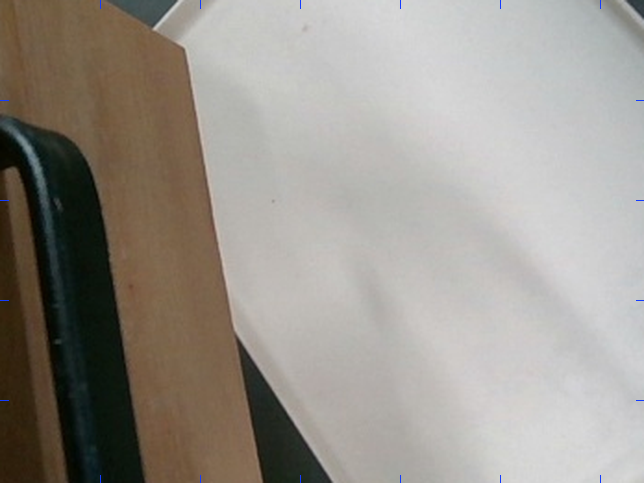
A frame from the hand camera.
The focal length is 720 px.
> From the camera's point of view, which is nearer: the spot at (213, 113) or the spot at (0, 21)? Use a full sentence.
Of the spot at (0, 21) and the spot at (213, 113), the one nearer the lens is the spot at (0, 21).
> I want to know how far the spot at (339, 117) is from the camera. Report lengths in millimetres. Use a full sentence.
Along the camera's viewing axis, the spot at (339, 117) is 407mm out.
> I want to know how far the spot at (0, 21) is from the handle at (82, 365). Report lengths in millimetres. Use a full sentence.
A straight line from the spot at (0, 21) to the handle at (82, 365) would be 119mm long.
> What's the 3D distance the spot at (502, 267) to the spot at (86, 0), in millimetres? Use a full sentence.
The segment joining the spot at (502, 267) and the spot at (86, 0) has a length of 227mm.
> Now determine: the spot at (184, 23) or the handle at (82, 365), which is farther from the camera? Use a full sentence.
Of the spot at (184, 23) and the handle at (82, 365), the more distant from the viewpoint is the spot at (184, 23).
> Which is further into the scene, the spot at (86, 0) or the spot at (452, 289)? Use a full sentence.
Out of the spot at (86, 0) and the spot at (452, 289), the one further from the camera is the spot at (452, 289).
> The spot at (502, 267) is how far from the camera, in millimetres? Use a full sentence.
The spot at (502, 267) appears at a camera distance of 360mm.
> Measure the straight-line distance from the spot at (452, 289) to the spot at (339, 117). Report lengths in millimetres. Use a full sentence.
Taking depth into account, the spot at (452, 289) and the spot at (339, 117) are 117mm apart.
